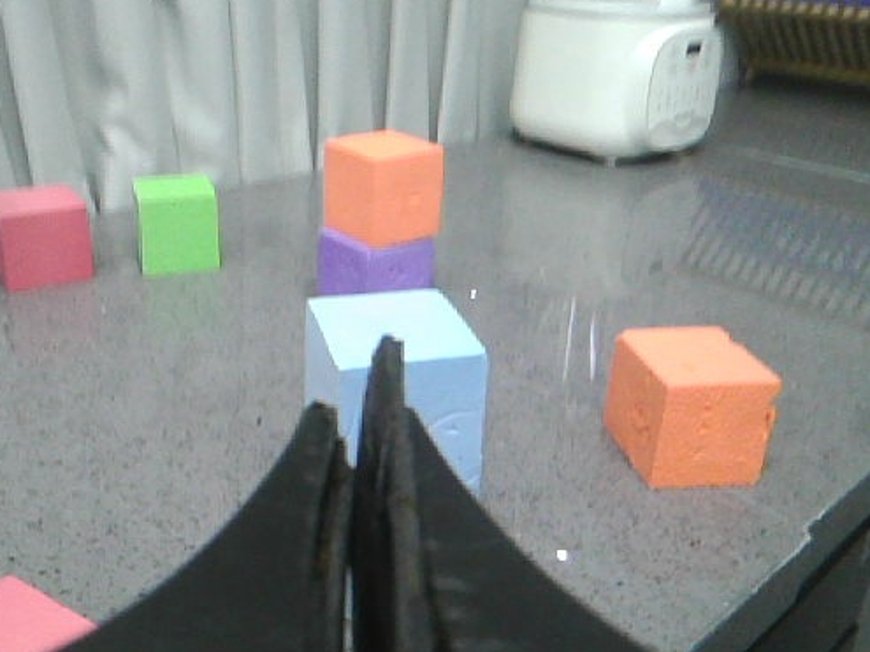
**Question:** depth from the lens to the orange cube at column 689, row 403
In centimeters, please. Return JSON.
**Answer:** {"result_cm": 42.5}

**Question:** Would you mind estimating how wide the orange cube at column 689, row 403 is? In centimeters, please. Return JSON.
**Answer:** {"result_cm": 8.6}

